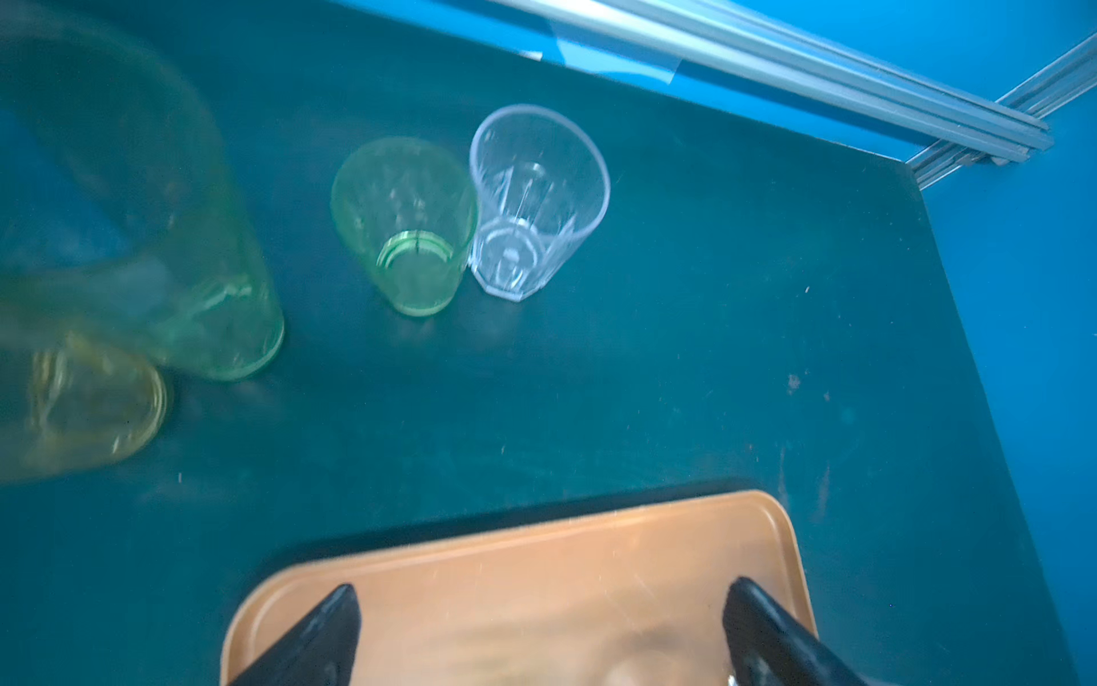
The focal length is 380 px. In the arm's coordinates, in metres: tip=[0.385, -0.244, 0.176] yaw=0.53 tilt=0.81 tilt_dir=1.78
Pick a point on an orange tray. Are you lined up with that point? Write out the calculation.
Orange tray: pixel (584, 598)
Spot straight below the gripper: (457, 539)
Offset right in the picture ≈ 0.085 m
Offset up in the picture ≈ -0.038 m
Picture right, in the arm's axes = (cos(yaw), sin(yaw)) = (cos(0.53), sin(0.53)) = (0.863, 0.506)
Picture up, in the arm's axes = (-sin(yaw), cos(yaw)) = (-0.506, 0.863)
Move = offset right × picture right + offset up × picture up = 0.085 × (0.863, 0.506) + (-0.038) × (-0.506, 0.863) = (0.093, 0.010) m
New position = tip + move = (0.385, -0.244) + (0.093, 0.010) = (0.478, -0.234) m
Length of the move = √(0.093² + 0.010²) = 0.094 m
Lined up (within 0.02 m)? 0.094 ≥ 0.02, so no
